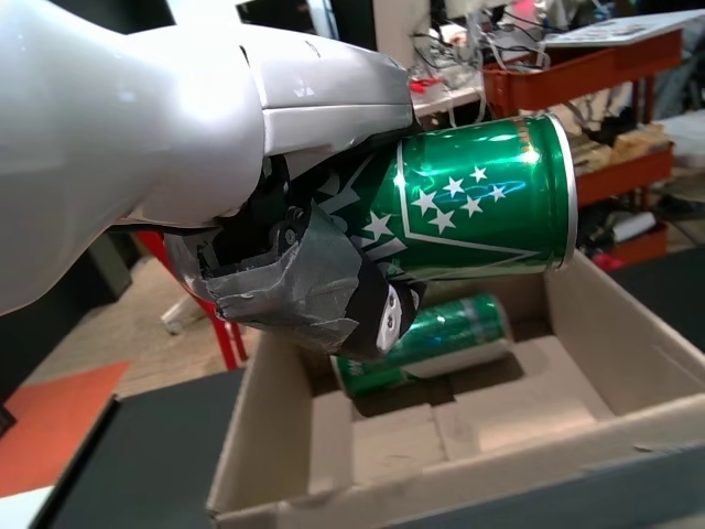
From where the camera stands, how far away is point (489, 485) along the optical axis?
0.191 m

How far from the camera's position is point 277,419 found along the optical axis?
0.306 meters

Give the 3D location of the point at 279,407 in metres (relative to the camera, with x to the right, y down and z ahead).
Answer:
(-0.061, 0.104, 0.318)

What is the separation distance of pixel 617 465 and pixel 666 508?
0.067 metres

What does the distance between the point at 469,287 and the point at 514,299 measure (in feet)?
0.157

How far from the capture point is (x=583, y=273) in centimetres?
30.3

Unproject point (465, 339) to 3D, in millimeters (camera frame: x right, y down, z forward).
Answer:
(83, 61, 354)

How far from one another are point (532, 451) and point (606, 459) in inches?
1.36

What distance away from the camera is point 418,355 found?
356mm

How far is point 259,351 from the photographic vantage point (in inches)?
12.51

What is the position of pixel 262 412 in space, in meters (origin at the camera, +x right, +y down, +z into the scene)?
(-0.066, 0.098, 0.287)

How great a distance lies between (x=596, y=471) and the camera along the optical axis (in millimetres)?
192

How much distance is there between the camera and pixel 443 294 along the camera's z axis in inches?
14.82

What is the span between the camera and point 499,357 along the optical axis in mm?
370

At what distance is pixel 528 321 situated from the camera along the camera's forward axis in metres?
0.405
